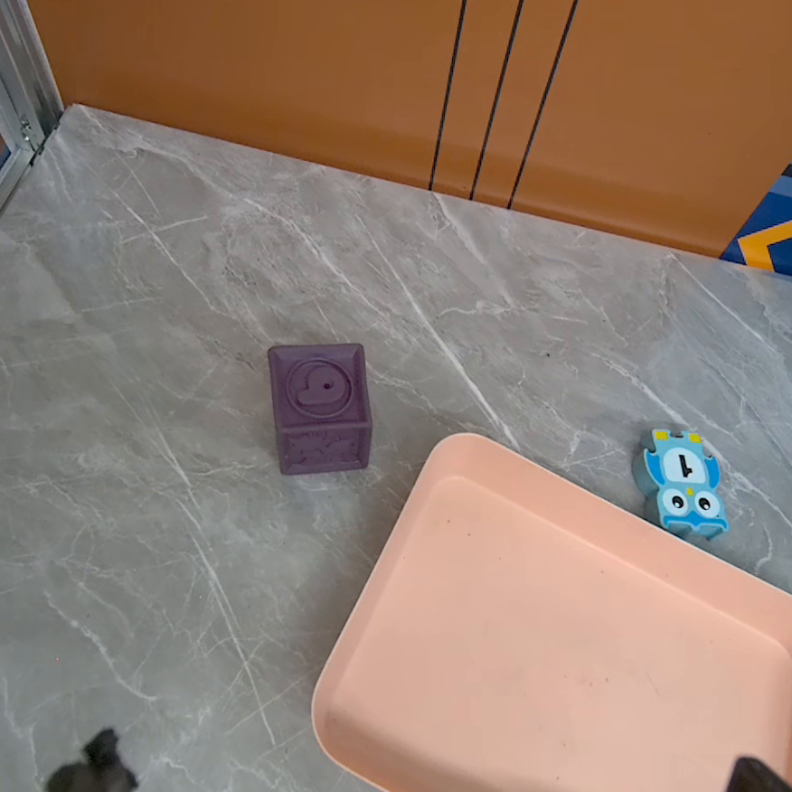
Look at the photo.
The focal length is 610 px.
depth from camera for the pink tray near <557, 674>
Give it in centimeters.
About 35.2 cm.

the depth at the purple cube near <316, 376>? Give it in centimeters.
About 35.2 cm.

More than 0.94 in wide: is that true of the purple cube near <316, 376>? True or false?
True.

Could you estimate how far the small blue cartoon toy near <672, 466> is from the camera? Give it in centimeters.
About 40.5 cm.

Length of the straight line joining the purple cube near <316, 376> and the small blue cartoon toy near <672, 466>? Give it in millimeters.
About 238 mm.

